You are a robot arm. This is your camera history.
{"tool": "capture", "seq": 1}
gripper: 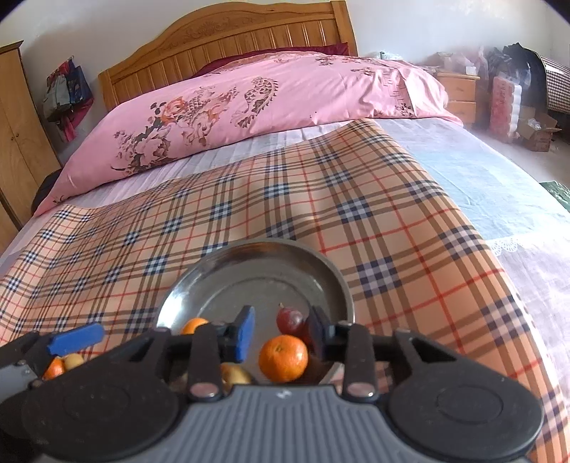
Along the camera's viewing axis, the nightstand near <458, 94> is 136.6 cm out.
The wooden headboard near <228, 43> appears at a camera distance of 141.1 cm.
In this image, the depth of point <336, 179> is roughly 39.9 cm.
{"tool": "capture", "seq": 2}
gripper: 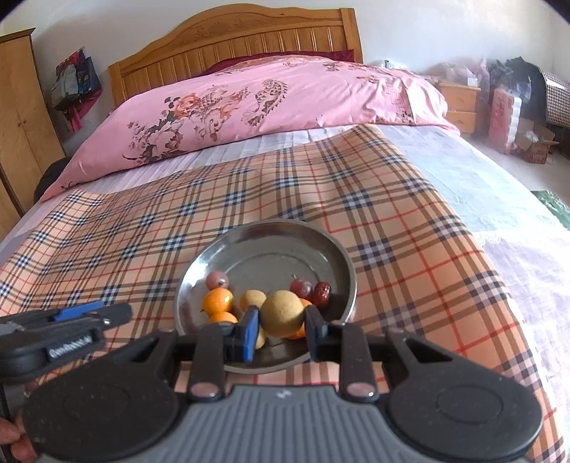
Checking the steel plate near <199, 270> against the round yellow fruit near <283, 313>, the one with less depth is the round yellow fruit.
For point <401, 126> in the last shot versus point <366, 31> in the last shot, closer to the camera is point <401, 126> in the last shot.
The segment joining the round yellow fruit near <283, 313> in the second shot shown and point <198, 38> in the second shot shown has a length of 212.6 cm.
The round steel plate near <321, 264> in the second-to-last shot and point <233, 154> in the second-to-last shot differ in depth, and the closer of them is the round steel plate near <321, 264> in the second-to-last shot.
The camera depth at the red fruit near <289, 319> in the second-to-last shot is 24.2 cm.
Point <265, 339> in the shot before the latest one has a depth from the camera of 25.6 cm.
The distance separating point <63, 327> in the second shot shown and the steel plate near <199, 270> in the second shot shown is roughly 22.4 cm.
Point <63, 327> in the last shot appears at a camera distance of 11.5 cm.
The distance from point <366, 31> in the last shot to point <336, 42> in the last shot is 27.4 cm.
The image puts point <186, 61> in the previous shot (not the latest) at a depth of 146.5 cm.
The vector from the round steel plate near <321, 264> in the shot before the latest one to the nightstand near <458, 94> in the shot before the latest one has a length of 199.0 cm.
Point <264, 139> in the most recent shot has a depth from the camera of 76.5 cm.
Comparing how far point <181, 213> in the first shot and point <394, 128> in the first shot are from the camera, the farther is point <394, 128> in the first shot.
